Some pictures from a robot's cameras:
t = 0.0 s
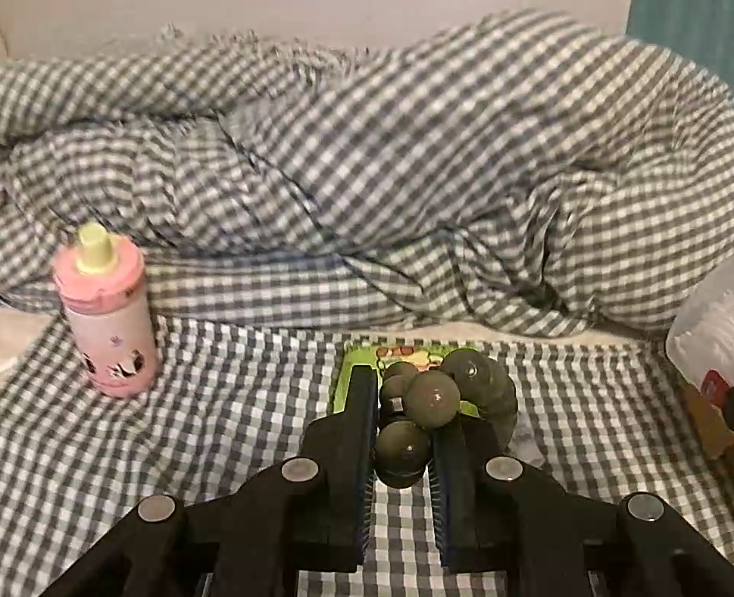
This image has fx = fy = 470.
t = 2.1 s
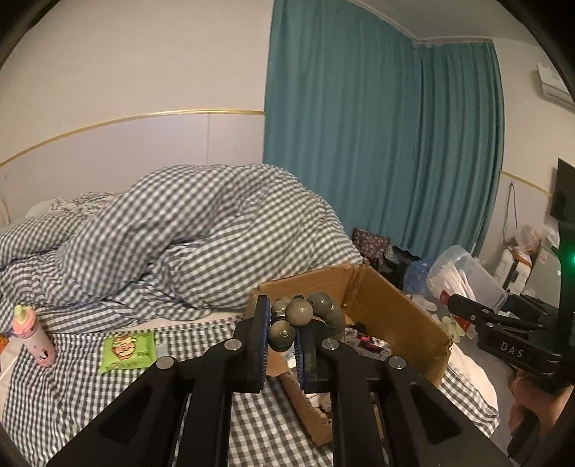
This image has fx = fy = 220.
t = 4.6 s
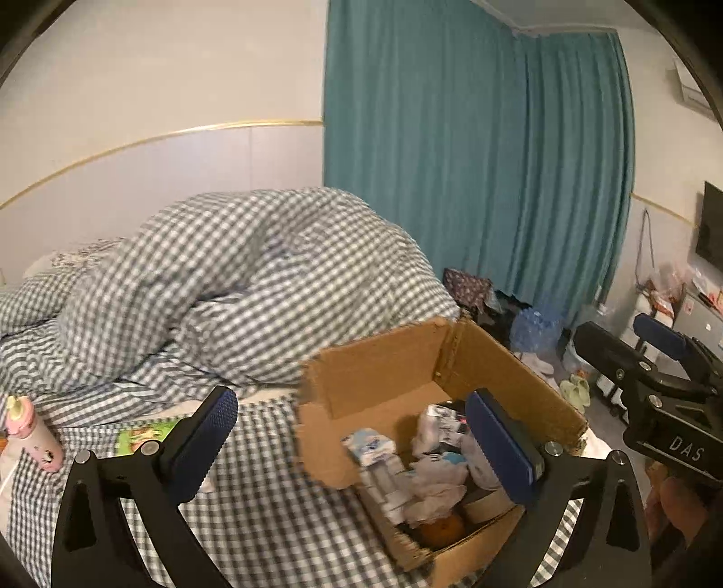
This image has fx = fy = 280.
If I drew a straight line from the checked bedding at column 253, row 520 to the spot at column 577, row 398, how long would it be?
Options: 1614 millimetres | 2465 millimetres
1614 millimetres
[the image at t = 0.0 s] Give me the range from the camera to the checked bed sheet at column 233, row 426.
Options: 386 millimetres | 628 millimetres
386 millimetres
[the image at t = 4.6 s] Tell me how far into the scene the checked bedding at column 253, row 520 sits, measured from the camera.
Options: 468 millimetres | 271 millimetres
271 millimetres
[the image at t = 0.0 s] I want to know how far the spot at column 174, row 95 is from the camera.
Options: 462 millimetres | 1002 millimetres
462 millimetres
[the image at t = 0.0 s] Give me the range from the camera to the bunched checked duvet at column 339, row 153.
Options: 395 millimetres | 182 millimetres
395 millimetres
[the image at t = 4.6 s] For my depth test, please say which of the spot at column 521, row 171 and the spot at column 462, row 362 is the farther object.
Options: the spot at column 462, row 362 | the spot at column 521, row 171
the spot at column 521, row 171
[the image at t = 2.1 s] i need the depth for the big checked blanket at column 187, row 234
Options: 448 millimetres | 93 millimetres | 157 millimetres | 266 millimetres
448 millimetres
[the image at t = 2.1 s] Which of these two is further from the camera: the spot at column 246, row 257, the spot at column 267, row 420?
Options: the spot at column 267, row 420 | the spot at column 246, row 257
the spot at column 246, row 257
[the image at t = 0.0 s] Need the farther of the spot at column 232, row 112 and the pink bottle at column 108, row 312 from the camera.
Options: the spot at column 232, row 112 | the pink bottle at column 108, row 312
the spot at column 232, row 112
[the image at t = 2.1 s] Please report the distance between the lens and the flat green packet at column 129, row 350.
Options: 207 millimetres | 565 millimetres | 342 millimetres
342 millimetres
